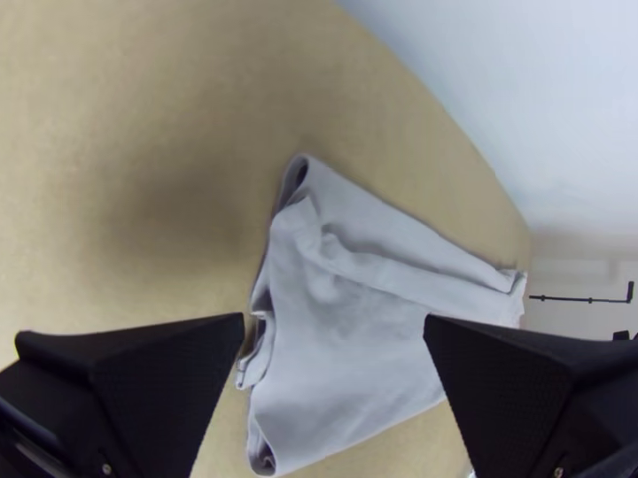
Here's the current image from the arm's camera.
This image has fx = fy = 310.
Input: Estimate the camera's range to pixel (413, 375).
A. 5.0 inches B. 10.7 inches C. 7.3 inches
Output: B. 10.7 inches
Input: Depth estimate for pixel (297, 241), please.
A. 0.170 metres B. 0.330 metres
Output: A. 0.170 metres
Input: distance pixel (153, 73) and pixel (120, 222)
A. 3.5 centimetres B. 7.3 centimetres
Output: B. 7.3 centimetres
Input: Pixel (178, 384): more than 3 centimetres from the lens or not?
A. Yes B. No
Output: A. Yes
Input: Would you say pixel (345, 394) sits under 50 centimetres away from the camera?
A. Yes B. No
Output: A. Yes
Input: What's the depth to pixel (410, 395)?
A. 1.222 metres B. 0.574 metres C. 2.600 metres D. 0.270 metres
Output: D. 0.270 metres
